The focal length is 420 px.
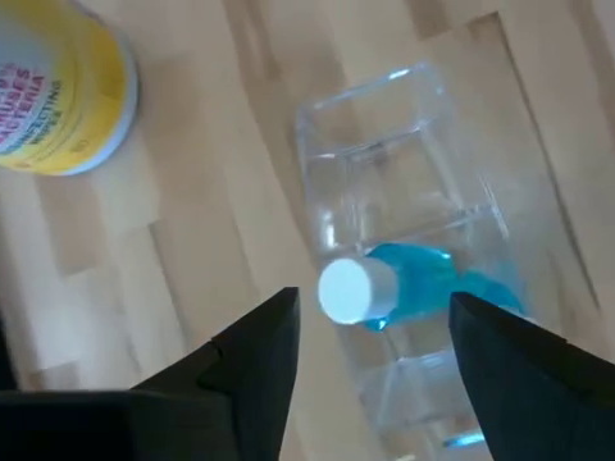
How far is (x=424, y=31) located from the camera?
0.23 m

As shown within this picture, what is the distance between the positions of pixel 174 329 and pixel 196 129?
127 mm

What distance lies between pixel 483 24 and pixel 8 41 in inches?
9.19

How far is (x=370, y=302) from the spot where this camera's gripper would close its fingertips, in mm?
37

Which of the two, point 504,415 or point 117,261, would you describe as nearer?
point 504,415

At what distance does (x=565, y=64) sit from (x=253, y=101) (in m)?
0.18

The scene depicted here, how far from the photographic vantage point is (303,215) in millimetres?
248

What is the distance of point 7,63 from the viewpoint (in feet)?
0.63

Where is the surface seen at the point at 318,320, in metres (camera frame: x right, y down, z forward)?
(0.007, 0.054, 0.250)

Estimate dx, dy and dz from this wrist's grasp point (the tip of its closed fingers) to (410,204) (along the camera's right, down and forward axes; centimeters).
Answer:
(4.1, -3.5, 12.7)

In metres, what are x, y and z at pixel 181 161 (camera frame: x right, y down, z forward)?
(-0.079, -0.043, 0.268)

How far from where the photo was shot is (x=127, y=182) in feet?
0.91

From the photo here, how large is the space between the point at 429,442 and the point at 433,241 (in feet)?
0.39

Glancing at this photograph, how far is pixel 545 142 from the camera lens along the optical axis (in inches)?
8.85

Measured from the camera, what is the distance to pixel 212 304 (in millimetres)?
263

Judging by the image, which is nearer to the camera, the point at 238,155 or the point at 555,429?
the point at 555,429

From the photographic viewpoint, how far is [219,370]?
2.57 inches

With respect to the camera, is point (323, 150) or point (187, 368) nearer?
point (187, 368)

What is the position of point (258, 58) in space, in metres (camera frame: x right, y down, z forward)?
(-0.029, -0.105, 0.255)

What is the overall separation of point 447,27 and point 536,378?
217 millimetres

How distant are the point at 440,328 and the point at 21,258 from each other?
0.936 ft

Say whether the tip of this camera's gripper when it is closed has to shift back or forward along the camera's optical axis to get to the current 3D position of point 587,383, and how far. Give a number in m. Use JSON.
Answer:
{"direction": "back", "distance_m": 0.051}

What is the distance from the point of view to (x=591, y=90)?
0.715ft

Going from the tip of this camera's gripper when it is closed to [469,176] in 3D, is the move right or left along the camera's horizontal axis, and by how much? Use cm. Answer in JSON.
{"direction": "right", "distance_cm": 7.4}

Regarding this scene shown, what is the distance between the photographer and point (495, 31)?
0.23 meters
